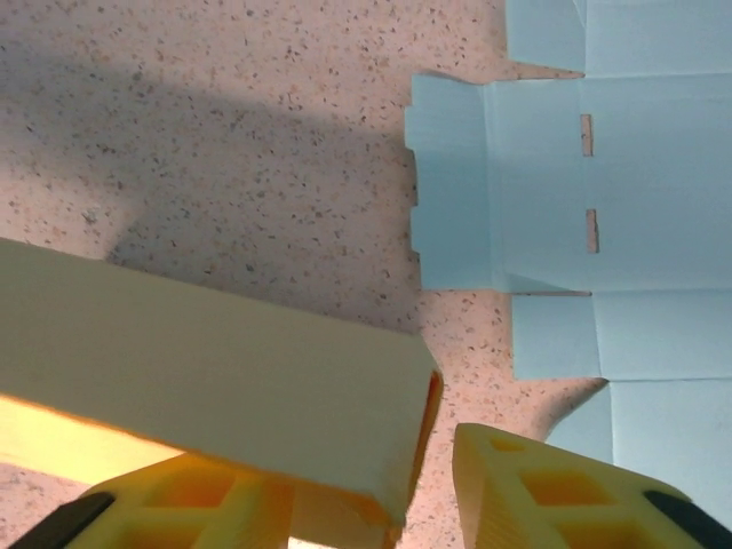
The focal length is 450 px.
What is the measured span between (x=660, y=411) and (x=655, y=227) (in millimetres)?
83

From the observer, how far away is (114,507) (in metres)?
0.061

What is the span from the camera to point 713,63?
0.206 meters

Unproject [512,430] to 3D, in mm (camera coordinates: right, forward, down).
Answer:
(66, 202, 69)

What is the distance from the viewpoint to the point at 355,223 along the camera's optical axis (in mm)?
209

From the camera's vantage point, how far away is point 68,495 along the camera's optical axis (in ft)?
0.678

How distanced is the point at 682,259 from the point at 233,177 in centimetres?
21.1

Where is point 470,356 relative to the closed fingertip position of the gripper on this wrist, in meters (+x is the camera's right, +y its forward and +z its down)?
(0.046, 0.111, 0.001)

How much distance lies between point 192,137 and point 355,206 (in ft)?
0.280

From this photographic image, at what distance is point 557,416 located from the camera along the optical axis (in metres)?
0.202

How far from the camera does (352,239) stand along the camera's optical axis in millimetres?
209

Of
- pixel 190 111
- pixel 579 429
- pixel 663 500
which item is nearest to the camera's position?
pixel 663 500

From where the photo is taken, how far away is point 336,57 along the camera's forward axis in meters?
0.214

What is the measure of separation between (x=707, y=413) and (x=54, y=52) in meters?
0.351

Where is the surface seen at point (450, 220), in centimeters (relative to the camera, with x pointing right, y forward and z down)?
(3.6, 19.5, -2.6)

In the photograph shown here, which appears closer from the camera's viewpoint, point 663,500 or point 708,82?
point 663,500

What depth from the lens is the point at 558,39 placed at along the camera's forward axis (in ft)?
0.667

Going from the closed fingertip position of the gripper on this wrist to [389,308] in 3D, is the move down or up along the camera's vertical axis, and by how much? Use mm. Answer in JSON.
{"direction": "up", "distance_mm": 21}

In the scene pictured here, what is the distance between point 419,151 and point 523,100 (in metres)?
0.060

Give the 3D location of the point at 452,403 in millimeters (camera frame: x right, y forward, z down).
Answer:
(38, 203, 56)

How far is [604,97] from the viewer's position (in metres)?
0.207

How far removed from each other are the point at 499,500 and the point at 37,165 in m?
0.251

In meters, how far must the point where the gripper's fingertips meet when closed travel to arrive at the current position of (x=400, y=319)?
0.115

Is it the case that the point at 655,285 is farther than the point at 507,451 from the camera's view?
Yes

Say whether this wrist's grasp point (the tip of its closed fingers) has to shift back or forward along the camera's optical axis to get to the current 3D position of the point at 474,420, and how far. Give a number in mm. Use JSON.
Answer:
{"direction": "forward", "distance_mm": 110}

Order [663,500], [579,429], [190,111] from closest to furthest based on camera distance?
1. [663,500]
2. [579,429]
3. [190,111]
